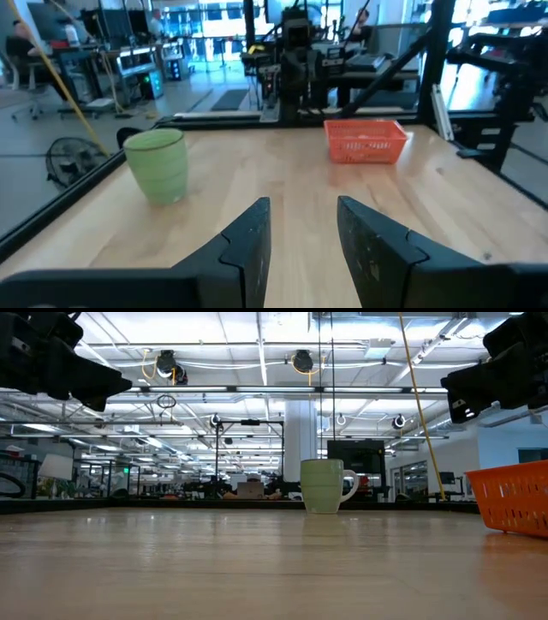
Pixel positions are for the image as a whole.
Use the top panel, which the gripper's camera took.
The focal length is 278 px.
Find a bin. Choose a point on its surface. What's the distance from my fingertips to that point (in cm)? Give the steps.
Where the fingertips would meet: pixel (302, 205), depth ≈ 11.0 cm
Bin: pixel (366, 140), depth ≈ 52.1 cm
Forward = object depth - fingertip depth = 52.1 - 11.0 = 41.1 cm
Right of the fingertips ≈ 16.0 cm
Down from the fingertips ≈ -4.9 cm
Straight-line distance = √(forward² + right² + down²) = √(41.1² + 16.0² + (-4.9)²) = 44.4 cm
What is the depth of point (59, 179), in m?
1.65
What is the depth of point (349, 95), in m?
1.30
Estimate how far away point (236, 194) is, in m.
0.46
